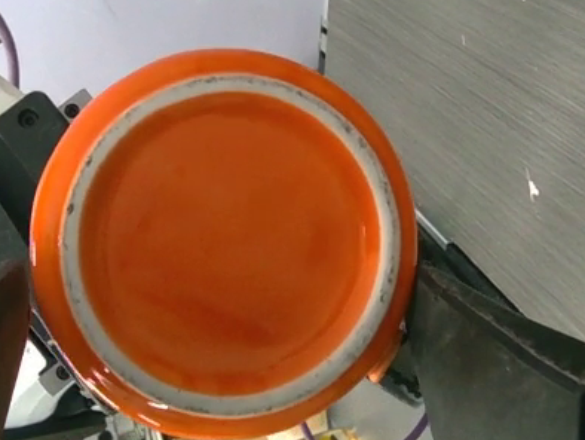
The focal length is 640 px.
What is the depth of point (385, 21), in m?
0.580
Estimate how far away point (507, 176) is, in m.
0.468
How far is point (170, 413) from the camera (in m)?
0.129
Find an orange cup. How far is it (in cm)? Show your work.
Pixel: (224, 214)
Opposite edges: (223, 49), (223, 439)
Span in pixels = 439 − 49 = 390 px
Physical span ≈ 8.0 cm
Depth = focal length × physical span ÷ span in pixels = 640 × 8.0 ÷ 390 = 13.1 cm
